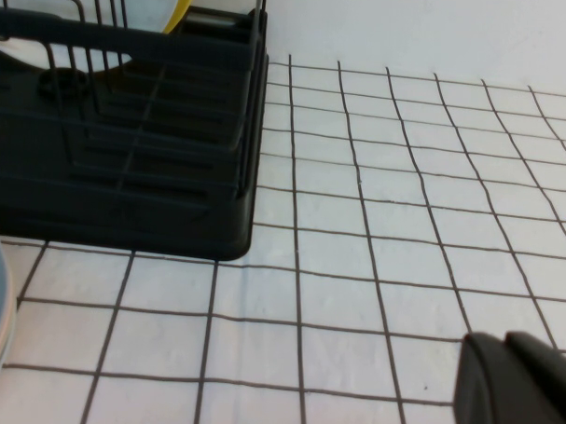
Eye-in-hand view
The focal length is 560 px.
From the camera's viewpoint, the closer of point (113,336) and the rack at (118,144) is point (113,336).
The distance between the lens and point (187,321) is 32.1 centimetres.
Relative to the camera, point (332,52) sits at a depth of 60.8 centimetres.
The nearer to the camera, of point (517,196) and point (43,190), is point (43,190).
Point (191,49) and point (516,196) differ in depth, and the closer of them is point (191,49).
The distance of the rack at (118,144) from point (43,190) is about 7.7 centimetres.
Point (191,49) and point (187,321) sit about 14.9 centimetres from each other.
